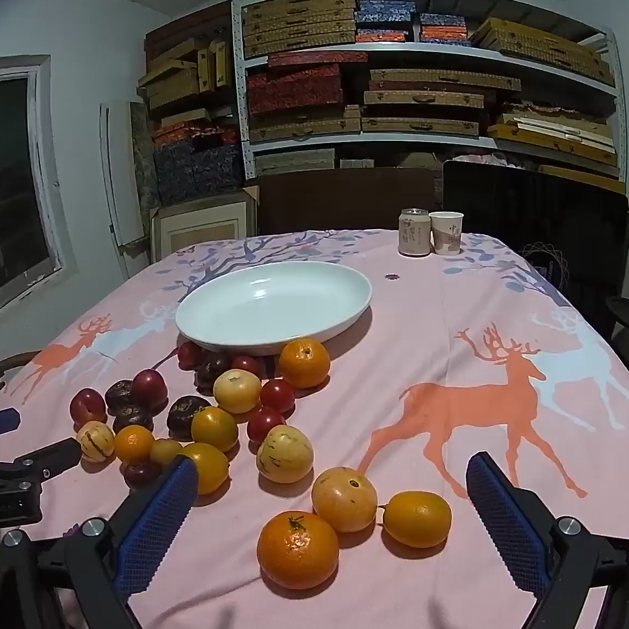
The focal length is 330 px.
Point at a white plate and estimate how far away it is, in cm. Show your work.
Pixel: (252, 310)
Endpoints: (179, 328), (371, 287)
Apparent size = √((371 − 179)² + (328 − 287)²) = 196 px
Physical size ≈ 25.0 cm
Depth = focal length × physical size ÷ apparent size = 330 × 25.0 ÷ 196 = 42.1 cm
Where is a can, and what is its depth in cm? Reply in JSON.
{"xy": [414, 224], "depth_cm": 59.3}
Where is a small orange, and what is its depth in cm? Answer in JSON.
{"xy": [297, 547], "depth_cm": 14.8}
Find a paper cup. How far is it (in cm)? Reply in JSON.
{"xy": [445, 222], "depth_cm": 58.9}
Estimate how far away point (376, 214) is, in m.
1.409
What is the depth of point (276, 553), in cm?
14.8
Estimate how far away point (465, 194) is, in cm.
121.2
